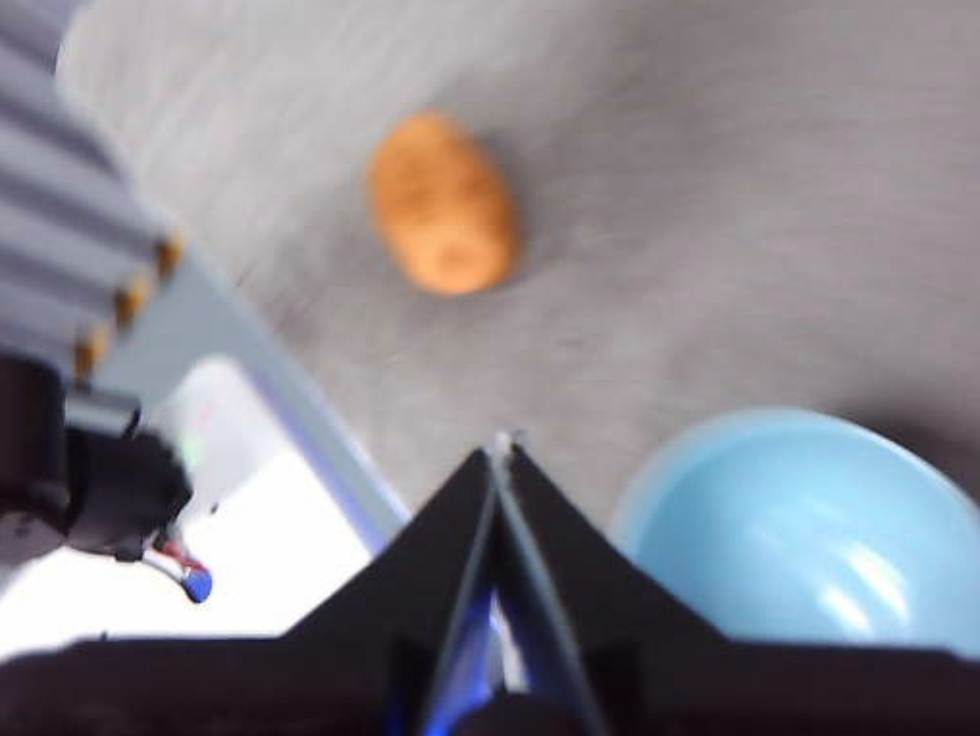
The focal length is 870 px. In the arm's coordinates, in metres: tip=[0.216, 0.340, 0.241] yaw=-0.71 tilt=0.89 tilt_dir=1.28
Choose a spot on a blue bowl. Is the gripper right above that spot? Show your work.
Blue bowl: at (794, 525)
Going straight down, the gripper lands at: (772, 600)
Gap right in the image ≈ 0.013 m
Gap up in the image ≈ 0.025 m
Image right, in the arm's axes = (cos(yaw), sin(yaw)) = (cos(-0.71), sin(-0.71)) = (0.758, -0.652)
Image up, in the arm's axes = (-sin(yaw), cos(yaw)) = (0.652, 0.758)
Move = gap right × image right + gap up × image up = 0.013 × (0.758, -0.652) + 0.025 × (0.652, 0.758) = (0.026, 0.010) m
Target = tip + move = (0.216, 0.340) + (0.026, 0.010) = (0.242, 0.350) m
Distance to move = √(0.026² + 0.010²) = 0.028 m
Lined up (within 0.02 m)? 0.028 ≥ 0.02, so no
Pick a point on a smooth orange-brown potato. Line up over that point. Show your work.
Smooth orange-brown potato: at (443, 207)
Going straight down, the gripper lands at: (772, 600)
Gap right in the image ≈ -0.113 m
Gap up in the image ≈ 0.164 m
Image right, in the arm's axes = (cos(yaw), sin(yaw)) = (cos(-0.71), sin(-0.71)) = (0.758, -0.652)
Image up, in the arm's axes = (-sin(yaw), cos(yaw)) = (0.652, 0.758)
Move = gap right × image right + gap up × image up = -0.113 × (0.758, -0.652) + 0.164 × (0.652, 0.758) = (0.021, 0.198) m
Target = tip + move = (0.216, 0.340) + (0.021, 0.198) = (0.237, 0.538) m
Distance to move = √(0.021² + 0.198²) = 0.199 m
Lined up to begin with (within 0.02 m)? 0.199 ≥ 0.02, so no
